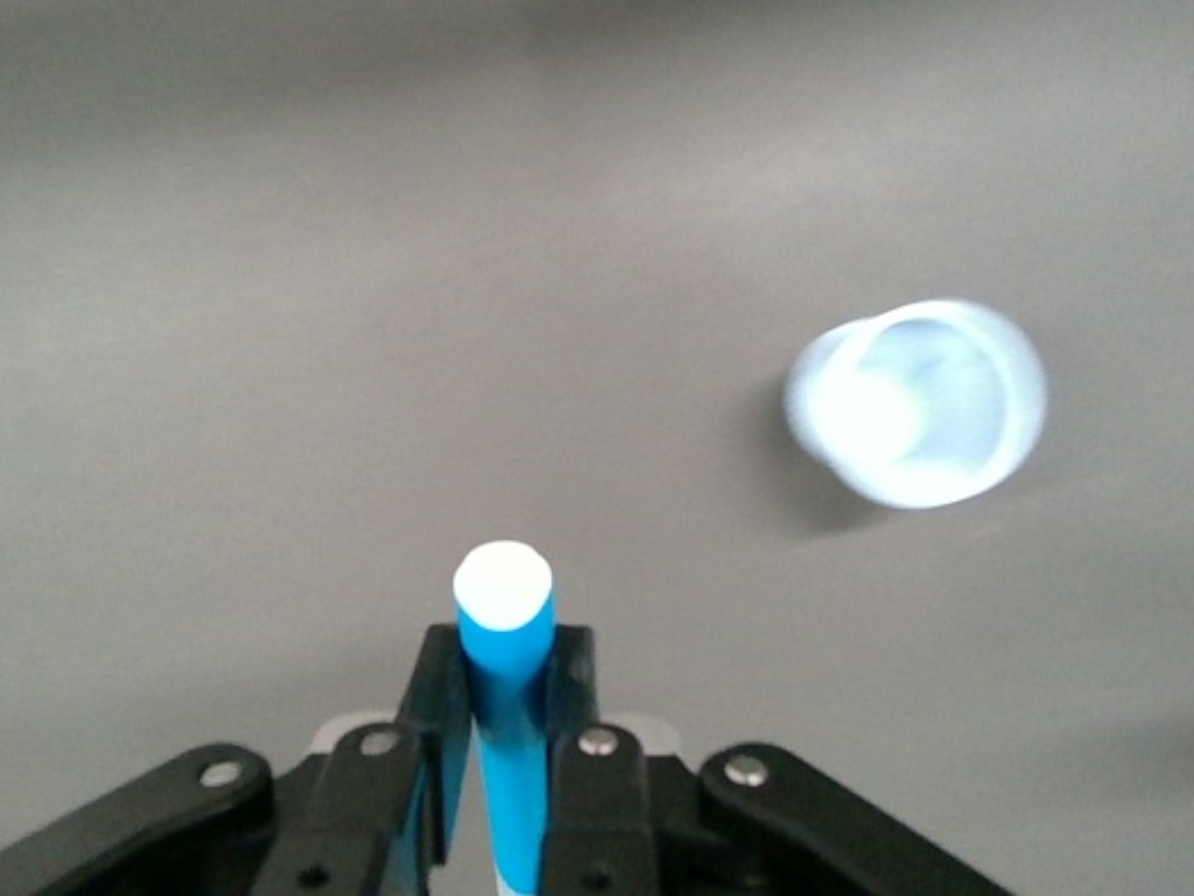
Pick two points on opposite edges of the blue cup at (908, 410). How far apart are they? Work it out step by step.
Physical span ≈ 13.9 cm
Edge pixels: (798, 443), (1043, 371)
Apparent span = √((1043 - 798)² + (443 - 371)²) = 255 px
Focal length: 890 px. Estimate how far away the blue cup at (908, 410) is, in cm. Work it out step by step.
Depth = focal length · physical span / apparent span = 890 · 13.9 / 255 = 48.5 cm
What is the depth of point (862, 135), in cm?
48.3
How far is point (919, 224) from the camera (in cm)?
48.2
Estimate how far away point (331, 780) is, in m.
0.11
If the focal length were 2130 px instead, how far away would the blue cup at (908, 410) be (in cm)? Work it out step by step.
Depth = focal length · physical span / apparent span = 2130 · 13.9 / 255 = 116.1 cm
